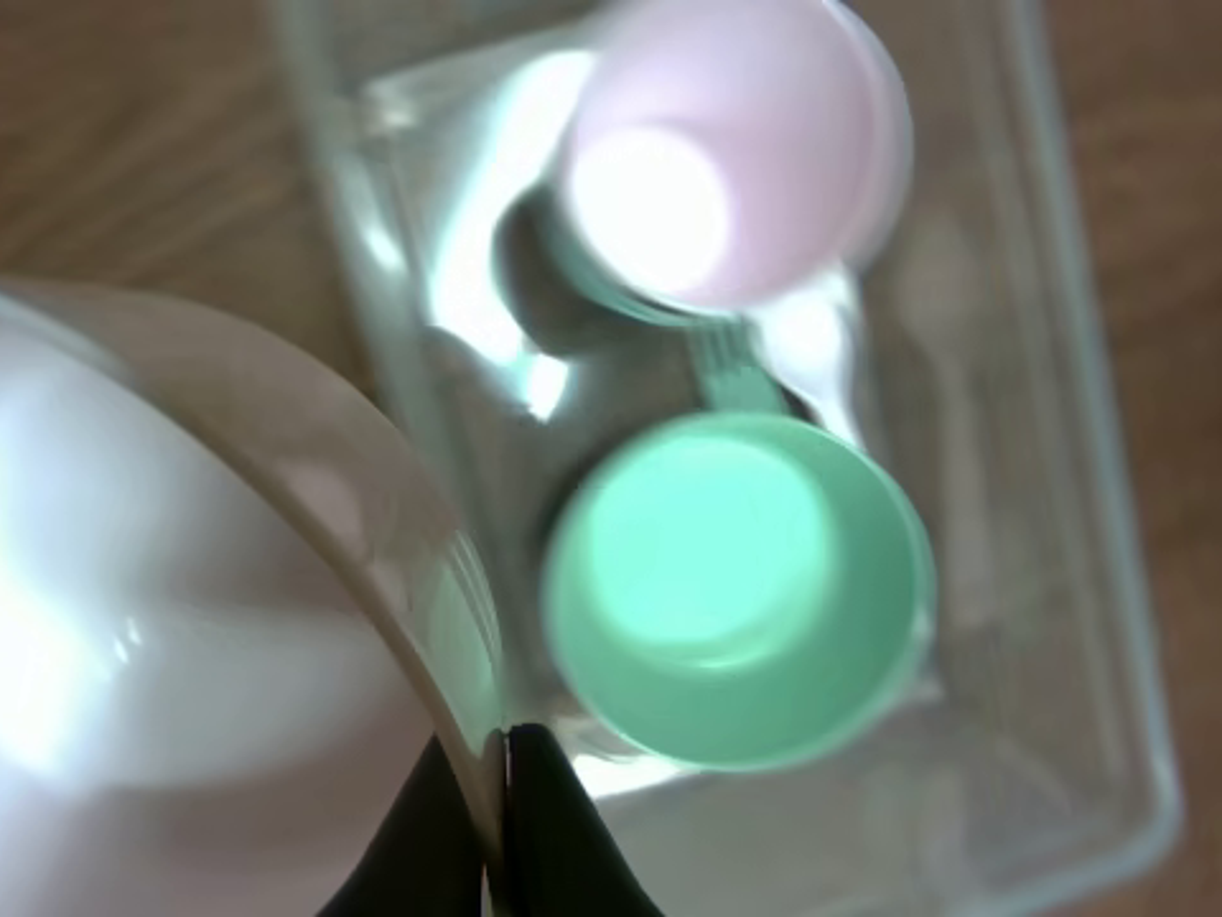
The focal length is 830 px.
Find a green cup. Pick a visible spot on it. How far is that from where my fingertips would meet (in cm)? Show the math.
Where the fingertips would meet: at (491, 754), depth ≈ 9.5 cm
Green cup: at (737, 576), depth ≈ 30.5 cm
Forward = object depth − fingertip depth = 30.5 − 9.5 = 21.0 cm
Right of the fingertips ≈ 8.8 cm
Down from the fingertips ≈ 0.9 cm
Straight-line distance = √(forward² + right² + down²) = √(21.0² + 8.8² + 0.9²) = 22.8 cm
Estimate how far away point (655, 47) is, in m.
0.179
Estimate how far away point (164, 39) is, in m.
0.290
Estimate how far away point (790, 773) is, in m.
0.341
